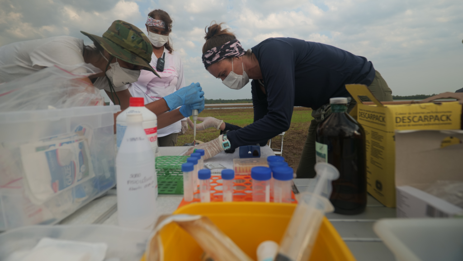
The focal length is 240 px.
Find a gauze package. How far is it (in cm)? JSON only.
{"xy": [55, 166], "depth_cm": 46.1}
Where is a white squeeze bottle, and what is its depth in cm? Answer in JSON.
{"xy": [136, 176], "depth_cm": 41.7}
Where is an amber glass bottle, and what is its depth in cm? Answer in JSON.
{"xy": [344, 157], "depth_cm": 47.4}
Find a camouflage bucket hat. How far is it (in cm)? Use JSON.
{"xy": [126, 44], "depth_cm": 94.1}
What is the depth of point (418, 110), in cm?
50.0
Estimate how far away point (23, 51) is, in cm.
86.7
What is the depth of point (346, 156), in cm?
47.2
